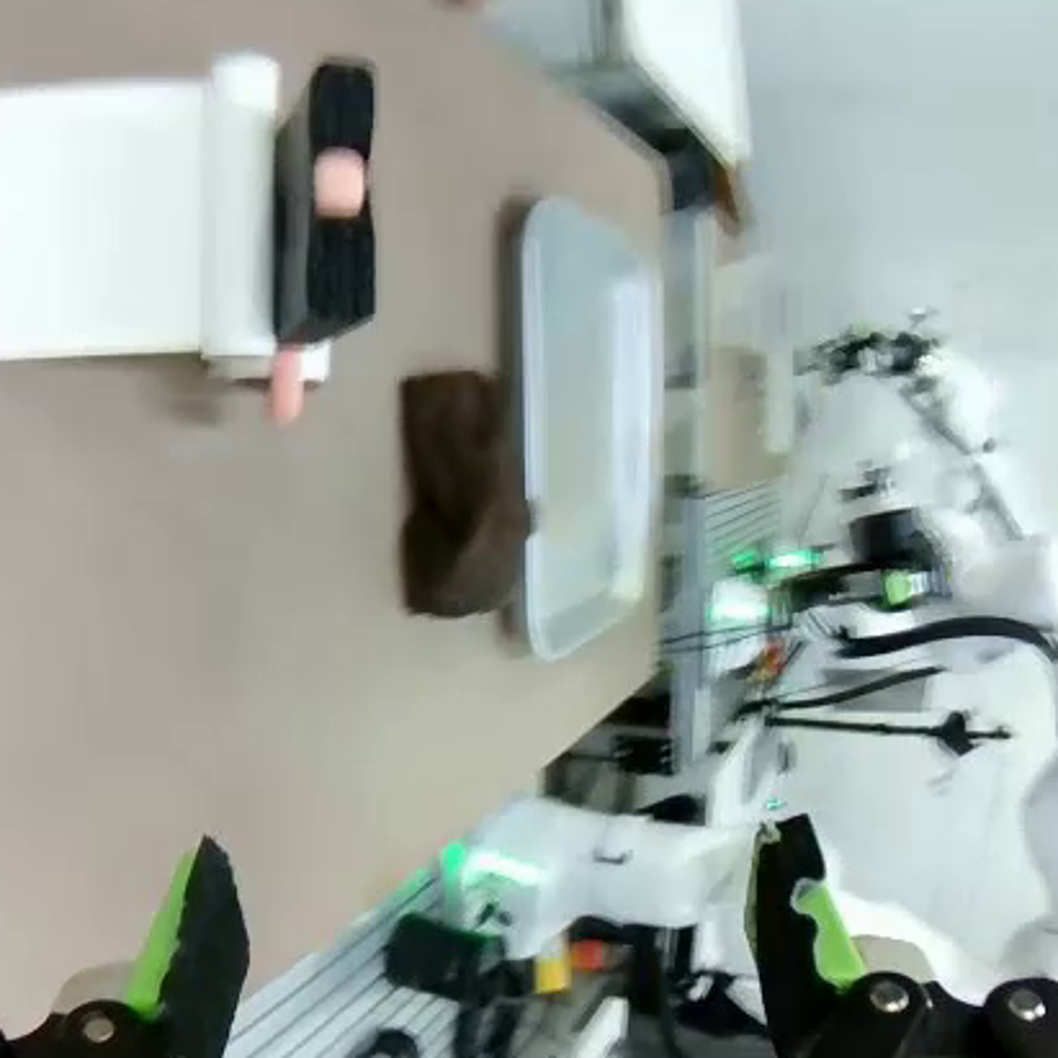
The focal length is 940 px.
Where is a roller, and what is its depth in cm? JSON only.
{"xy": [323, 202], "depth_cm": 26.4}
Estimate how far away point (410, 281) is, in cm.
57.3
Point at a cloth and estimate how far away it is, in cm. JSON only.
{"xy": [462, 495], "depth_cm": 58.0}
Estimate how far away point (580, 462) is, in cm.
83.1
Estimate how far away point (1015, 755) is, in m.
3.037
